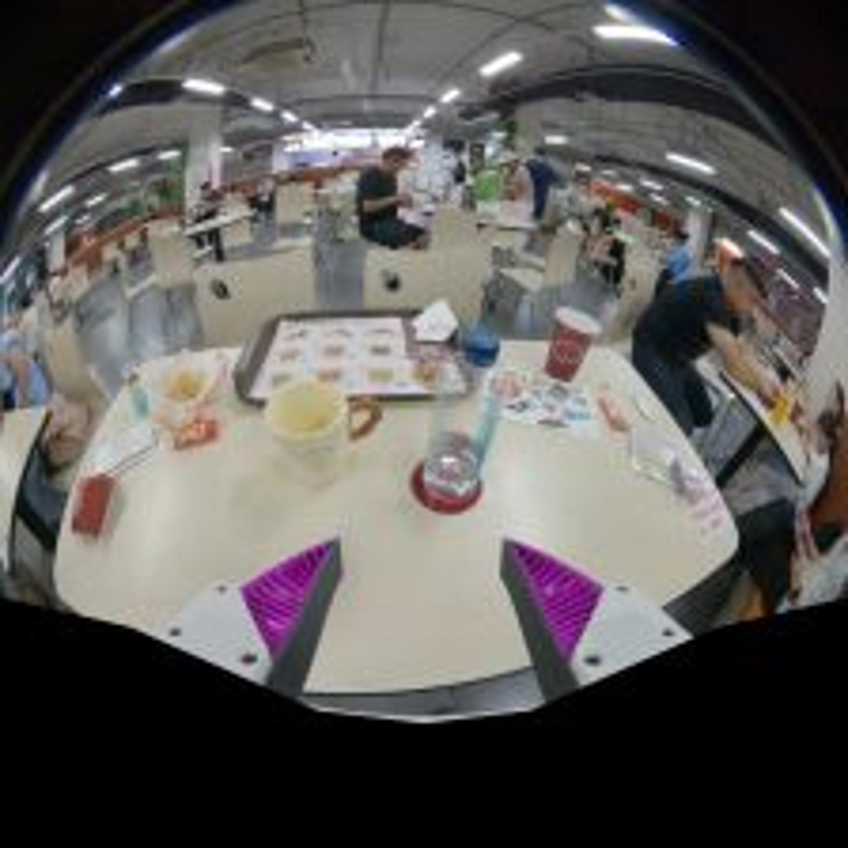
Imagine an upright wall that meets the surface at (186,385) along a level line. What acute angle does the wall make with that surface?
~79 degrees
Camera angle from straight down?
~45 degrees
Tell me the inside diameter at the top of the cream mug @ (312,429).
~3 inches
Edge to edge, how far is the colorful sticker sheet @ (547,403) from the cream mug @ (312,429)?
~9 inches
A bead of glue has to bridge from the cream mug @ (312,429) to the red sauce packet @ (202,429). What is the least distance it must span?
~5 inches
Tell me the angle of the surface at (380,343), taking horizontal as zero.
~1 degree
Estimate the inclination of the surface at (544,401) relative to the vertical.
~89 degrees
